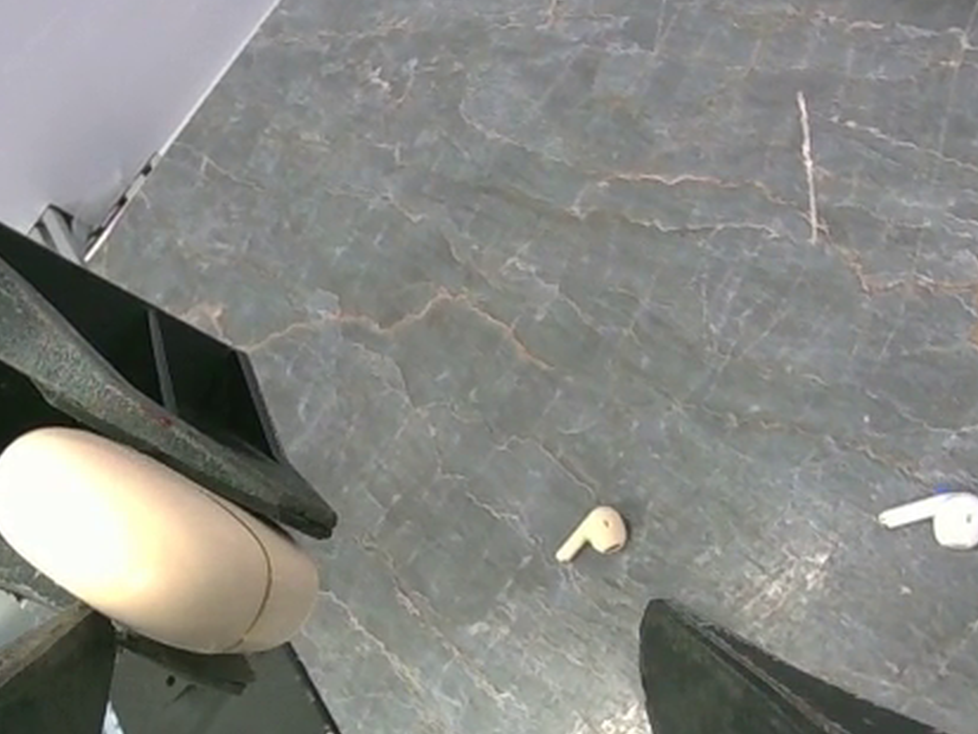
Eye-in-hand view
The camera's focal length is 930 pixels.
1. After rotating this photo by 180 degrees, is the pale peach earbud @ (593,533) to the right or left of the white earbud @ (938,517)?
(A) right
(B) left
A
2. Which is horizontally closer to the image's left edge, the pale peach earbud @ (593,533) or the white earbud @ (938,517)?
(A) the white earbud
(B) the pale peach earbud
B
